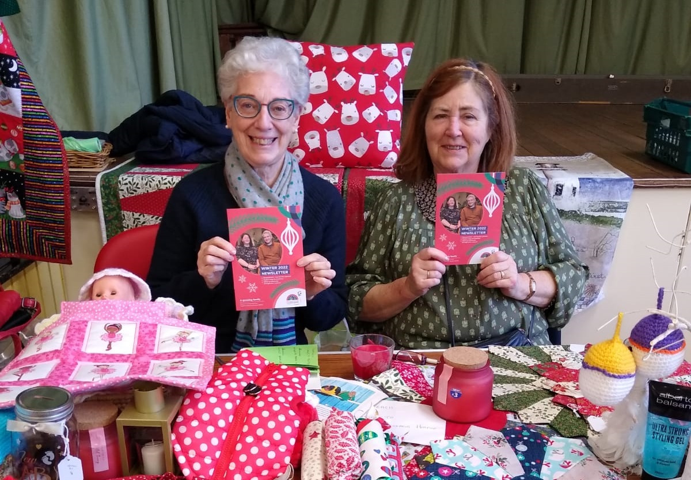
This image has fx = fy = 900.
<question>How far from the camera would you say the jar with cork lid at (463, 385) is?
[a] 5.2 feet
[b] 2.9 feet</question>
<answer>a</answer>
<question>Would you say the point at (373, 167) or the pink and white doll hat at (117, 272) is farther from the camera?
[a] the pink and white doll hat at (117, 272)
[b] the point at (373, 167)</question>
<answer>b</answer>
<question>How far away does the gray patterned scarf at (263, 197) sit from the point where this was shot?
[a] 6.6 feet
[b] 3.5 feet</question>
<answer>a</answer>
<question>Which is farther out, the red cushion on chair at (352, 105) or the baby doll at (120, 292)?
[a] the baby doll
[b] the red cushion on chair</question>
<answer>b</answer>
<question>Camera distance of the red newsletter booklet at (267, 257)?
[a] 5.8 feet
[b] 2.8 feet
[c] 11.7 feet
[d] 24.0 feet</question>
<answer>a</answer>
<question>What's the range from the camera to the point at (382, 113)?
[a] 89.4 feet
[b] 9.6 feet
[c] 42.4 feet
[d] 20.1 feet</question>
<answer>b</answer>
